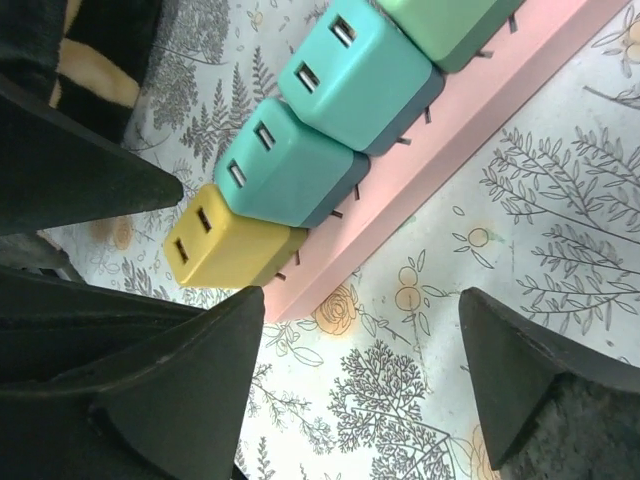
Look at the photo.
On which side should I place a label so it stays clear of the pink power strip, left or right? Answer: left
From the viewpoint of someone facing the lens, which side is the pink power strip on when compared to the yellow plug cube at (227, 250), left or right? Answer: left
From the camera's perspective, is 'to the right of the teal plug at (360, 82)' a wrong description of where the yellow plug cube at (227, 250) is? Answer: yes
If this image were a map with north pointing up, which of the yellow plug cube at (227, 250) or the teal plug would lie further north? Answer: the teal plug
